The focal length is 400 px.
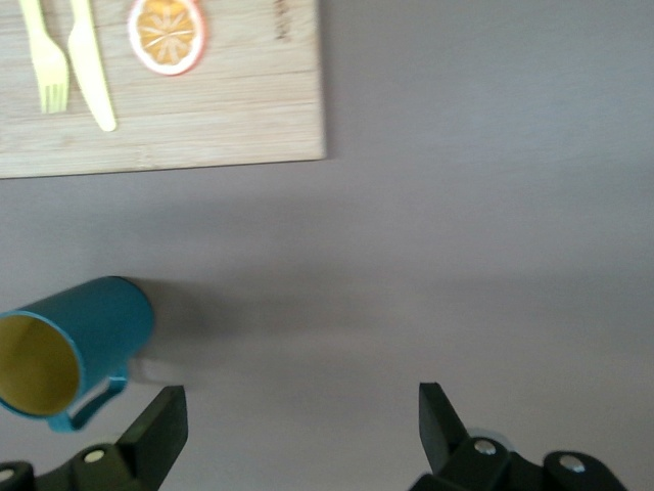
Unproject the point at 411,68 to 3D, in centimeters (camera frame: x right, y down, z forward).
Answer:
(6.1, -13.4, 29.6)

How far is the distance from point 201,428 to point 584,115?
0.42 metres

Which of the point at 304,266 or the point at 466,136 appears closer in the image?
the point at 466,136

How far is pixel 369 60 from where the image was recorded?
29.7cm

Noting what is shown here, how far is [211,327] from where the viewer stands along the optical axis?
0.35 meters

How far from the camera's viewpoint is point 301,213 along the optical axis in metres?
0.33

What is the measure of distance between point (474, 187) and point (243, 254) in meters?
0.20

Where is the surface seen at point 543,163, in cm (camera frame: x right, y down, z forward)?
(16.3, -6.4, 29.9)

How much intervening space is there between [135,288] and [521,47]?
1.198 feet

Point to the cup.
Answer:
(72, 353)

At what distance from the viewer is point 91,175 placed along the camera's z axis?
0.33 metres

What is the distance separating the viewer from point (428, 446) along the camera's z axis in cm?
13.4

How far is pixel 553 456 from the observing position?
0.10 metres

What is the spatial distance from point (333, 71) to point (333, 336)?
0.21m

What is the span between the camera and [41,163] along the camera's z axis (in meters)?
0.32

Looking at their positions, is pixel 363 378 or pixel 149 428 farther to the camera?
pixel 363 378

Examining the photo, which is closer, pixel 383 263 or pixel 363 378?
pixel 383 263

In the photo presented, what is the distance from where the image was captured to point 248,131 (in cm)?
30.1
